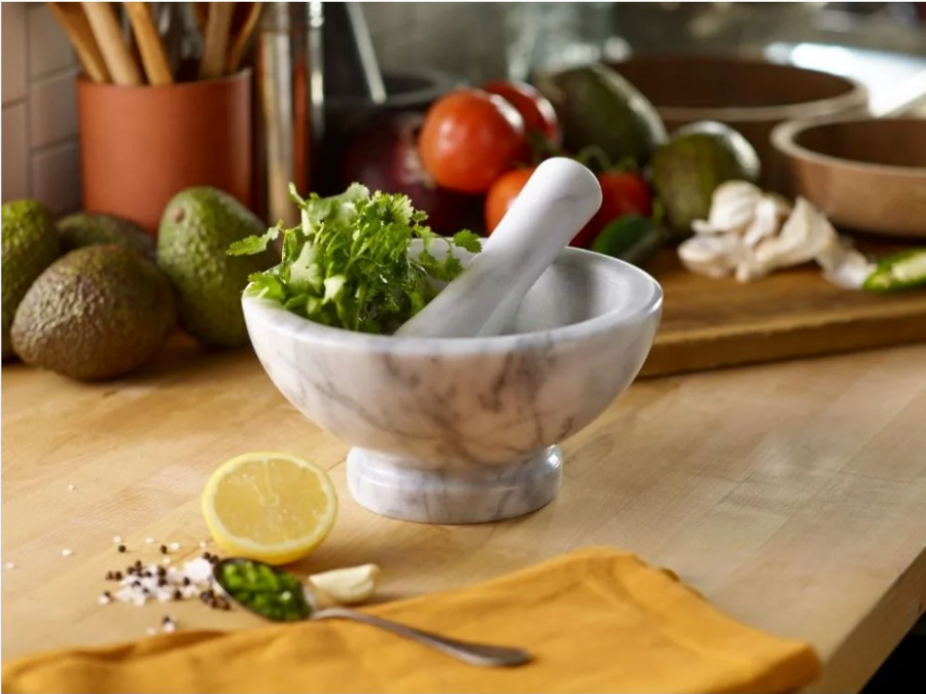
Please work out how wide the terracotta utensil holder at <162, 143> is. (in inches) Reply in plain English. The terracotta utensil holder at <162, 143> is roughly 4.2 in across.
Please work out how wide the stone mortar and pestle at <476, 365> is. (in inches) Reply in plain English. The stone mortar and pestle at <476, 365> is roughly 6.4 in across.
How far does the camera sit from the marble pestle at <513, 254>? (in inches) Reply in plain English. From the lens, the marble pestle at <513, 254> is about 45.1 in away.
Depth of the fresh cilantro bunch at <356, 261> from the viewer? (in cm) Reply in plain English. The z-distance from the camera to the fresh cilantro bunch at <356, 261> is 110.7 cm.
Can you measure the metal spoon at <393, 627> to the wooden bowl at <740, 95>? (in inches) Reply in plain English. Measured in 3D, the distance from the metal spoon at <393, 627> to the wooden bowl at <740, 95> is 37.4 in.
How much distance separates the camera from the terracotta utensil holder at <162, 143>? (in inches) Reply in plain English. From the viewpoint of this photo, the terracotta utensil holder at <162, 143> is 56.2 in away.
